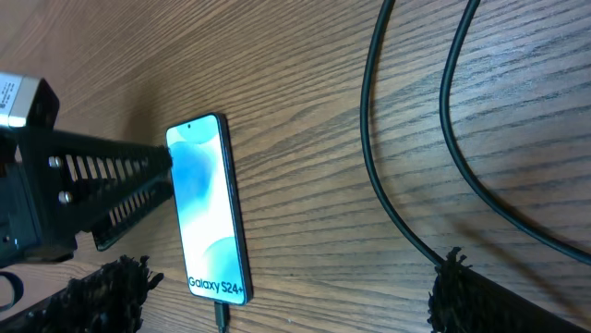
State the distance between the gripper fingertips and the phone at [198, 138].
It measures 18.6 centimetres.
